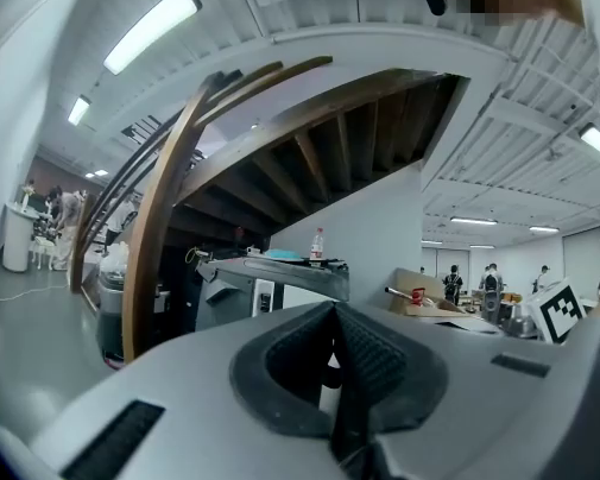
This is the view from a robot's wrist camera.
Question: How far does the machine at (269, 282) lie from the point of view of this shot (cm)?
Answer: 68.8

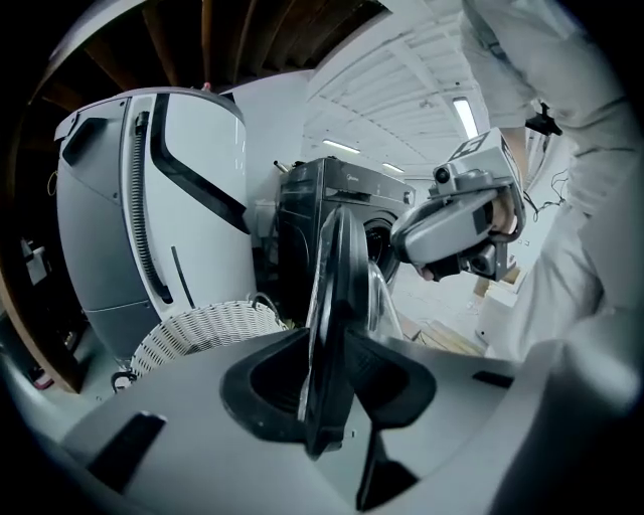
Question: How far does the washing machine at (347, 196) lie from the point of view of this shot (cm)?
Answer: 48.9

